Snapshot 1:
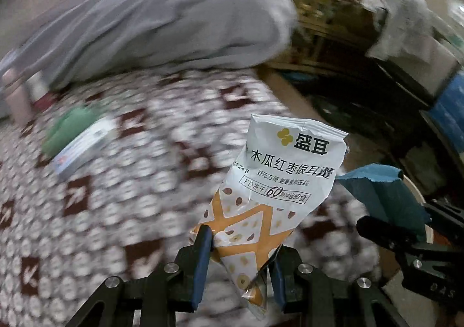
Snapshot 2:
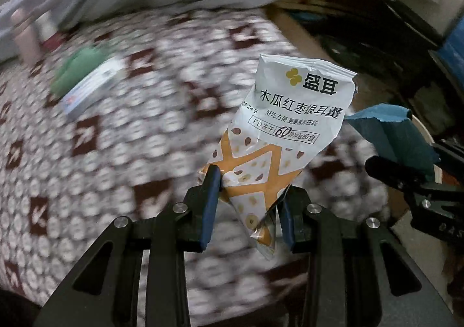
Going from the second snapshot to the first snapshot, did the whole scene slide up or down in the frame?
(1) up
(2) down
(2) down
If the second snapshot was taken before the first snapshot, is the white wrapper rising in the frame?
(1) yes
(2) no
(2) no
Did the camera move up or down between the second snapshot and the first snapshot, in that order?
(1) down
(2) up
(2) up
